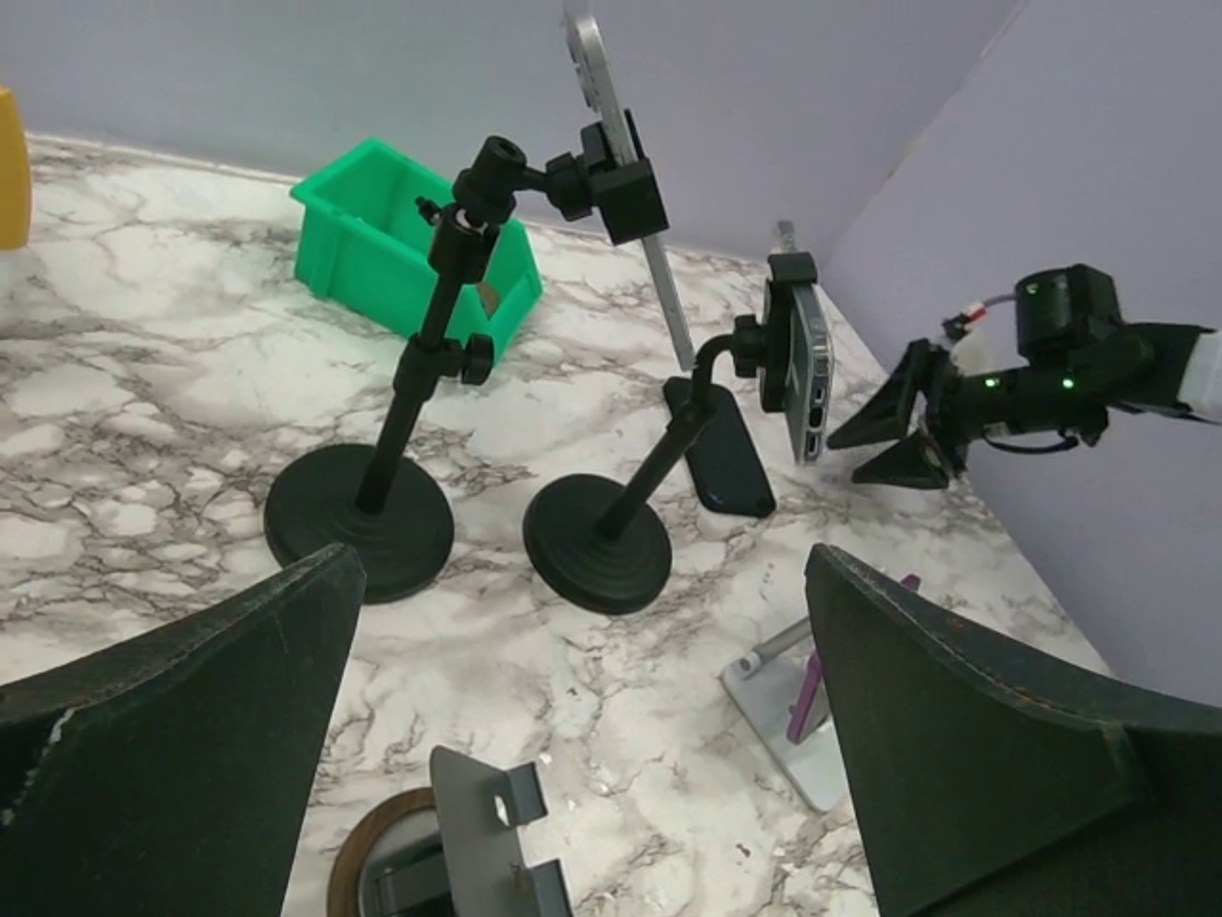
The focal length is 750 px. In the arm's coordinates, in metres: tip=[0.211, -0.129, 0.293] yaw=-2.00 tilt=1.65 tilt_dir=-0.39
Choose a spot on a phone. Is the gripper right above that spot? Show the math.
Phone: at (583, 37)
Where the gripper would land: (330, 914)
Error right in the image ≈ -0.024 m (as if seen from straight overhead; perspective puts the point's pixel right of the landing spot)
Error up in the image ≈ 0.186 m
Image right, in the arm's axes = (cos(yaw), sin(yaw)) = (cos(-2.00), sin(-2.00)) = (-0.416, -0.909)
Image up, in the arm's axes = (-sin(yaw), cos(yaw)) = (0.909, -0.416)
Move = error right × image right + error up × image up = -0.024 × (-0.416, -0.909) + 0.186 × (0.909, -0.416) = (0.179, -0.056) m
New position = tip + move = (0.211, -0.129) + (0.179, -0.056) = (0.390, -0.185) m
Distance to move = √(0.179² + (-0.056)²) = 0.188 m
Lined up (within 0.02 m)? 0.188 ≥ 0.02, so no
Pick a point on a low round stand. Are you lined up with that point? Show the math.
Low round stand: at (596, 539)
Where the gripper would land: (330, 914)
Error right in the image ≈ 0.116 m
Error up in the image ≈ 0.240 m
Image right, in the arm's axes = (cos(yaw), sin(yaw)) = (cos(-2.00), sin(-2.00)) = (-0.416, -0.909)
Image up, in the arm's axes = (-sin(yaw), cos(yaw)) = (0.909, -0.416)
Move = error right × image right + error up × image up = 0.116 × (-0.416, -0.909) + 0.240 × (0.909, -0.416) = (0.170, -0.205) m
New position = tip + move = (0.211, -0.129) + (0.170, -0.205) = (0.381, -0.334) m
Distance to move = √(0.170² + (-0.205)²) = 0.266 m
Lined up (within 0.02 m)? 0.266 ≥ 0.02, so no
